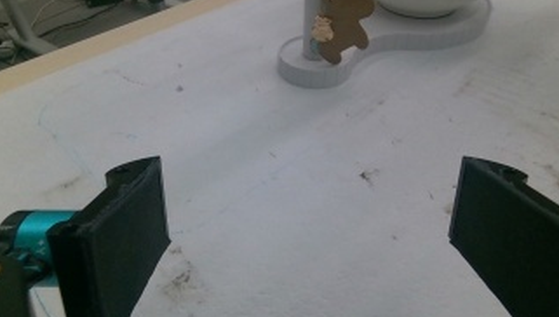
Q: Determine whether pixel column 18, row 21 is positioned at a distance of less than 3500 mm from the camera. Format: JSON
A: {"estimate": true}
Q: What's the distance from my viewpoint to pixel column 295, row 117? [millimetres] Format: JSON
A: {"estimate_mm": 265}
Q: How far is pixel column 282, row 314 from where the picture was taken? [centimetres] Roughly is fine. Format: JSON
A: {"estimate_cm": 17}
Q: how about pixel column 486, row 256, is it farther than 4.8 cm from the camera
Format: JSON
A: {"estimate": true}
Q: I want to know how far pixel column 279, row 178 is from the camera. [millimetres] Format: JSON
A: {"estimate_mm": 224}
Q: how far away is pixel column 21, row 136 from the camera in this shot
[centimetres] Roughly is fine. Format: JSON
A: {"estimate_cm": 25}
